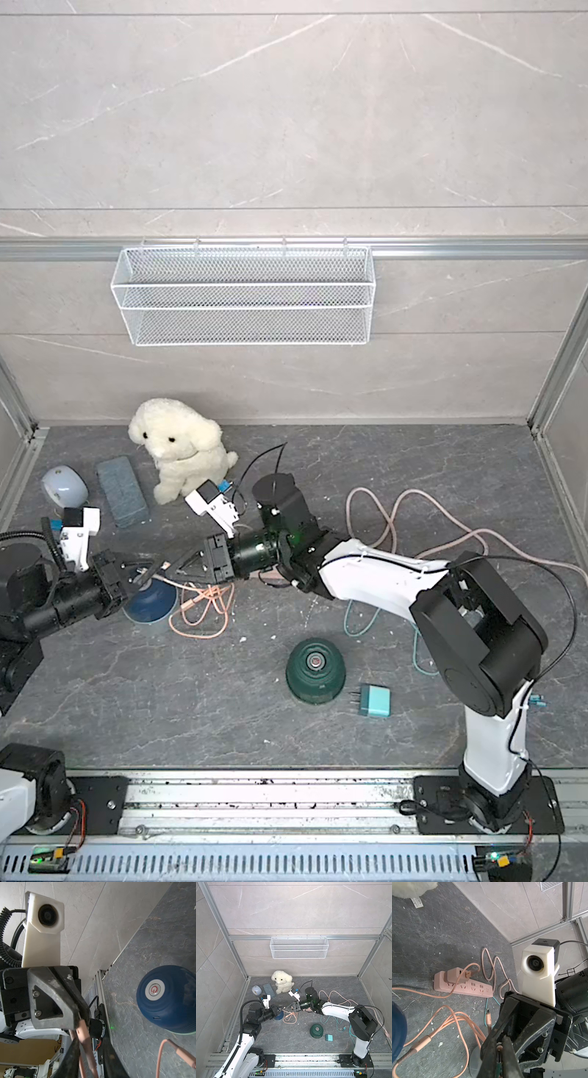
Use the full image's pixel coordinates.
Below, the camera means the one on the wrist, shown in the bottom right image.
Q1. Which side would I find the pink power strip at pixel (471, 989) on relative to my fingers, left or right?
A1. left

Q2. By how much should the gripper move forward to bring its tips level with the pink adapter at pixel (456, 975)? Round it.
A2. approx. 7 inches

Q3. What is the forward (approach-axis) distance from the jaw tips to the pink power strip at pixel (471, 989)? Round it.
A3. approx. 10 inches

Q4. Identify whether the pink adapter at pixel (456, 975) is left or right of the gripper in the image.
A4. left

